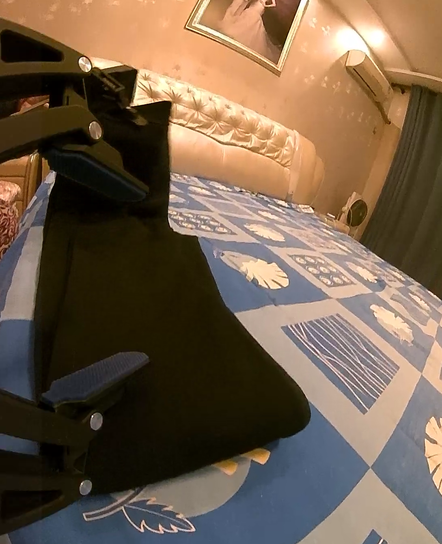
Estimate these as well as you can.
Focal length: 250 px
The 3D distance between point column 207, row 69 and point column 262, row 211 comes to 118 cm.
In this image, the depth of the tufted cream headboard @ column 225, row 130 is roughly 138 cm.
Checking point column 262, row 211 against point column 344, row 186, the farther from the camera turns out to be point column 344, row 186.
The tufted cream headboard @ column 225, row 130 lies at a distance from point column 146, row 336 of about 151 cm.
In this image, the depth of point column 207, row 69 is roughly 131 cm.
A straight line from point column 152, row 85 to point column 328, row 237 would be 124 cm long.
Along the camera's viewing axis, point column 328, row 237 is 112 cm out.
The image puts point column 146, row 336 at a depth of 19 cm.
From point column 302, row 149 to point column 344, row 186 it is 104 cm.
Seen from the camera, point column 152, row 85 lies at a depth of 105 cm.
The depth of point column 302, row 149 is 171 cm.
